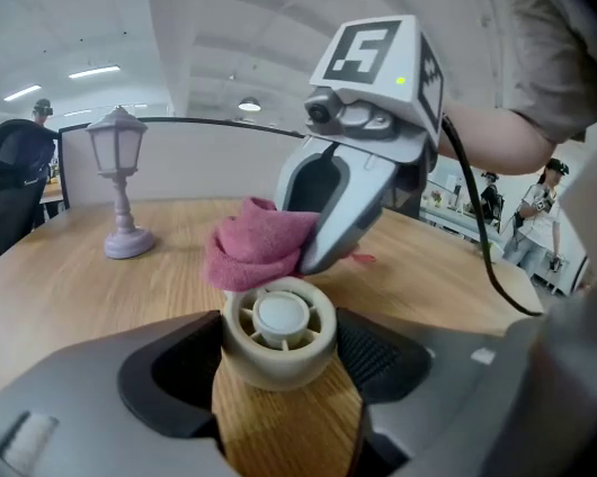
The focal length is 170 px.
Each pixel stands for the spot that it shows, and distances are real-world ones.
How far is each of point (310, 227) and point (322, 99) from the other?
96mm

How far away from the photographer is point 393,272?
0.785 feet

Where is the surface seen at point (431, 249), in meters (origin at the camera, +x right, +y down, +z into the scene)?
(0.324, 0.028, 0.361)

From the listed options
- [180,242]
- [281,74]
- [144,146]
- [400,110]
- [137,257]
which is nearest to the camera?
[400,110]

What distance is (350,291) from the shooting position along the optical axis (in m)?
0.19

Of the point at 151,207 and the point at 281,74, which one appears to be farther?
the point at 281,74

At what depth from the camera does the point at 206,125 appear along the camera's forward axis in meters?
0.41

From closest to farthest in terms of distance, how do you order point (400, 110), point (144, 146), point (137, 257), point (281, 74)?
point (400, 110)
point (137, 257)
point (144, 146)
point (281, 74)

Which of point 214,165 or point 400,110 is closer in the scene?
point 400,110

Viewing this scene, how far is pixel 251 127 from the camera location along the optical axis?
1.611 feet

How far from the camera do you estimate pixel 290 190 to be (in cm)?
15.1

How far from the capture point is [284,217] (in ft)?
0.36

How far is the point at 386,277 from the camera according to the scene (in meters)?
0.23

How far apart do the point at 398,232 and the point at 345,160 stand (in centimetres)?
40.1

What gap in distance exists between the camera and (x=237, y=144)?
0.49m

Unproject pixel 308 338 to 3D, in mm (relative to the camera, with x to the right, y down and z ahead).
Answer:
(6, 52, 82)

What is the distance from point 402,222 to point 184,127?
783mm

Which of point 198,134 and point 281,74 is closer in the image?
point 198,134

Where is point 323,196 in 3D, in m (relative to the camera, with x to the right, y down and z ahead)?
(0.026, -0.042, 0.167)

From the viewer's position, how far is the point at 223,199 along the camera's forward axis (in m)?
0.49

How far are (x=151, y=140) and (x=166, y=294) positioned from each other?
0.49 m

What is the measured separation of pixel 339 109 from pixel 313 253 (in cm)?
11.1

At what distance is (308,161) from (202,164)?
466mm
